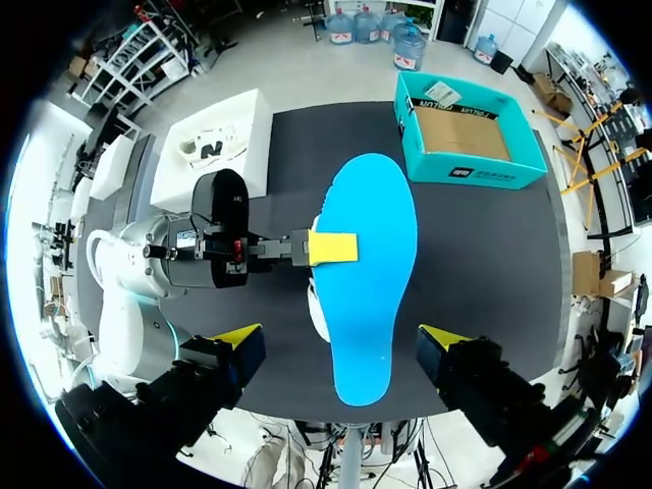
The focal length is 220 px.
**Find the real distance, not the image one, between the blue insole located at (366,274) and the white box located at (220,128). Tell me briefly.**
Around 655 mm.

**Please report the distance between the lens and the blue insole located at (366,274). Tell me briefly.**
174 mm, roughly.

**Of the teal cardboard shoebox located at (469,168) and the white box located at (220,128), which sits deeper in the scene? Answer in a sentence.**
The white box is further away.

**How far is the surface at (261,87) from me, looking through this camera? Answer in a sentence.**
It's 1530 mm away.

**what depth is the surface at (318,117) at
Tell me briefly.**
575 mm, roughly.

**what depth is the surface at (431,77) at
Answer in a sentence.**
I'd estimate 409 mm.

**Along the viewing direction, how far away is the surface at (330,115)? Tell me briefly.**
572 mm.

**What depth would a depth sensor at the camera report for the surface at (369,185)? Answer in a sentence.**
Its depth is about 177 mm.

